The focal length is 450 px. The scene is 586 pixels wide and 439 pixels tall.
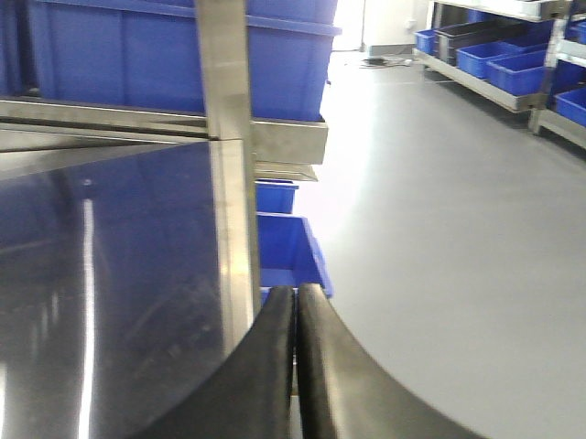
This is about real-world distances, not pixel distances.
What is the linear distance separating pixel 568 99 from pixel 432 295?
6.189 feet

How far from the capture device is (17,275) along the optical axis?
0.385m

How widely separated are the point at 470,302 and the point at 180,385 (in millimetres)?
1431

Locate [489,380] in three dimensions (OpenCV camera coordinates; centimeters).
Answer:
(53.6, 47.7, 124.4)

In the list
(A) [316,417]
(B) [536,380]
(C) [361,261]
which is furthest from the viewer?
(C) [361,261]

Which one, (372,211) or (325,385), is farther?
(372,211)

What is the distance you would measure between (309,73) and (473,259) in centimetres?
127.4

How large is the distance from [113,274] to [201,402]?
348mm

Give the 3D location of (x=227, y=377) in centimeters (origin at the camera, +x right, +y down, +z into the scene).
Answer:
(-1.1, 2.8, 7.5)

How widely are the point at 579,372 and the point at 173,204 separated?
1.282m

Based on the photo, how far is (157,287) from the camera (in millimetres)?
371

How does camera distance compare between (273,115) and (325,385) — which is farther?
(273,115)

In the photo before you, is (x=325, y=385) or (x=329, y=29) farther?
(x=329, y=29)

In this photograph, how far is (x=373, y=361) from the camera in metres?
0.081

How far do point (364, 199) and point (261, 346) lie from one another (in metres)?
2.135

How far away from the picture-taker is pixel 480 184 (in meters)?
2.325

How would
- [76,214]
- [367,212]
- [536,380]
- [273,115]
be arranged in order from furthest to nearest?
[367,212], [536,380], [273,115], [76,214]

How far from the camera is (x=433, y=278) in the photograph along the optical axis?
1.649 m

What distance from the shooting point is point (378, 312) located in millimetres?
1492

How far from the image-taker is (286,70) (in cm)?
74.4

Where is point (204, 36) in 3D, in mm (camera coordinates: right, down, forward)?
(-117, -229, 614)

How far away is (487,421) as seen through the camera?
1.134 metres

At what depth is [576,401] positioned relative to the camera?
1177 millimetres
